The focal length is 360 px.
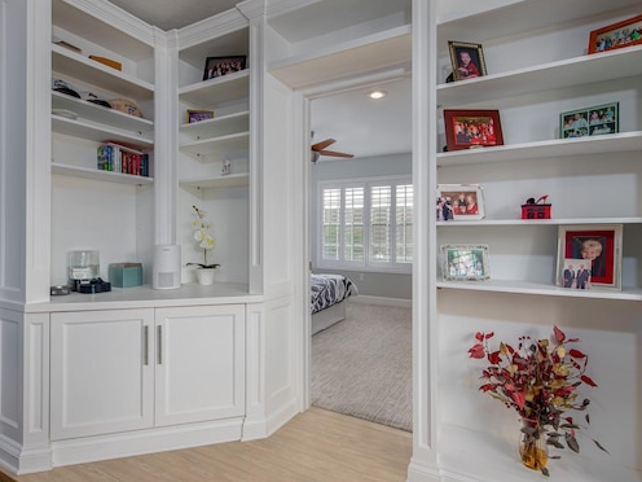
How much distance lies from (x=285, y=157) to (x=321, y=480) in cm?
191

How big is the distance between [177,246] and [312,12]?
1718 mm

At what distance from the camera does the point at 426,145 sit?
1673mm

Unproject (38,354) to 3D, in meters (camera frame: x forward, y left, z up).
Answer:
(2.01, 1.47, -0.60)

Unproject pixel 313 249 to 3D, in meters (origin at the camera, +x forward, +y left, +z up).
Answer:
(7.18, 0.11, -0.17)

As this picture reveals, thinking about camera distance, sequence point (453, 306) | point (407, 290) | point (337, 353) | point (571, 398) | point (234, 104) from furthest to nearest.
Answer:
point (407, 290)
point (337, 353)
point (234, 104)
point (453, 306)
point (571, 398)

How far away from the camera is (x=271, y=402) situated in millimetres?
2290

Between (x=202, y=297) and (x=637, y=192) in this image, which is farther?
(x=202, y=297)

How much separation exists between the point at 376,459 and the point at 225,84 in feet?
8.27

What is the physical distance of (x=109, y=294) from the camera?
7.60ft

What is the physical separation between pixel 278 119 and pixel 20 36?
4.59 ft

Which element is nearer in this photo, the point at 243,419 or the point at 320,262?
the point at 243,419

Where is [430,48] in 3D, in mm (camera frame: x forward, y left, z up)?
(1656, -526, 913)

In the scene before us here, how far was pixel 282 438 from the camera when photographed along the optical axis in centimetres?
219

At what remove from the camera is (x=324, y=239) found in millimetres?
7089

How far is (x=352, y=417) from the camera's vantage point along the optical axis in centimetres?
241

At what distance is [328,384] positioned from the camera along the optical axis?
2994mm

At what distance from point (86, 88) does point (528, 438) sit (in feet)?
11.2

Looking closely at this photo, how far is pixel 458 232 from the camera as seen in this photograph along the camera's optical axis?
187 centimetres

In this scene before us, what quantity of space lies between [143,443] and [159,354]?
50 cm

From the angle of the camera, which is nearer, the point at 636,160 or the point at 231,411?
the point at 636,160

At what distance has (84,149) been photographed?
8.57ft

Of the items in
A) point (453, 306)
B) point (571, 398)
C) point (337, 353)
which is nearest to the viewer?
point (571, 398)
